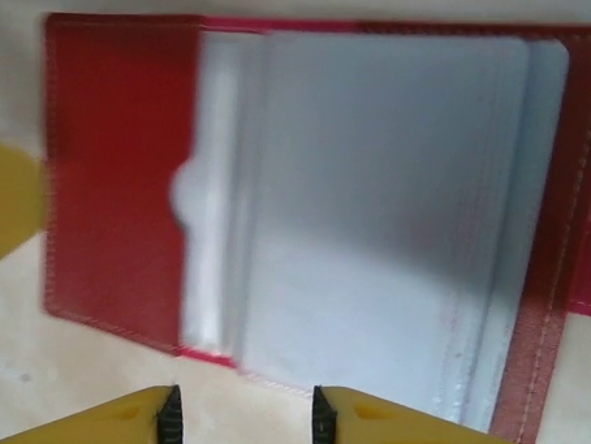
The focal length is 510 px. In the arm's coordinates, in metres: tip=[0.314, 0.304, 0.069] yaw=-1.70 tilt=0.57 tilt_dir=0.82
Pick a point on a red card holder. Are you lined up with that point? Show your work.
Red card holder: at (121, 72)
Spot straight below the gripper: (330, 330)
Error right in the picture ≈ -0.069 m
Error up in the picture ≈ 0.072 m
Picture right, in the arm's axes = (cos(yaw), sin(yaw)) = (cos(-1.70), sin(-1.70)) = (-0.129, -0.992)
Picture up, in the arm's axes = (-sin(yaw), cos(yaw)) = (0.992, -0.129)
Move = error right · picture right + error up · picture up = -0.069 · (-0.129, -0.992) + 0.072 · (0.992, -0.129) = (0.080, 0.059) m
New position = tip + move = (0.314, 0.304) + (0.080, 0.059) = (0.394, 0.363) m
Distance to move = √(0.080² + 0.059²) = 0.099 m
Lined up (within 0.02 m)? 0.099 ≥ 0.02, so no
